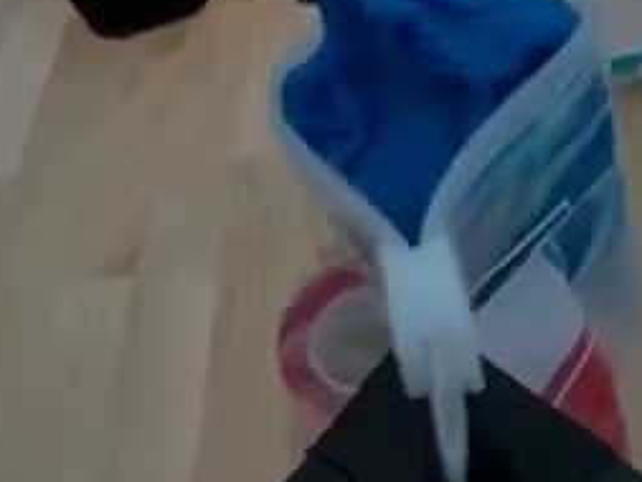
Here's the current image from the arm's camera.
Which is closest to the camera between the spot at pixel [288, 295] and the spot at pixel [163, 150]? The spot at pixel [288, 295]
what depth is the spot at pixel [249, 34] at
Use cm. 48.0 cm
I want to know how far the spot at pixel [52, 412] is from the camera. Use cm. 36.1 cm
how far the spot at pixel [356, 19] from the spot at pixel [52, 412]
Use cm. 29.2 cm
Which is nearer to us in this shot, the spot at pixel [356, 19] or the spot at pixel [115, 242]? The spot at pixel [356, 19]
I'd like the distance from the camera to the spot at pixel [480, 168]. Use cm. 11.1 cm
how far is the spot at pixel [249, 34] from the spot at pixel [288, 295] in real life
Use cm. 18.5 cm
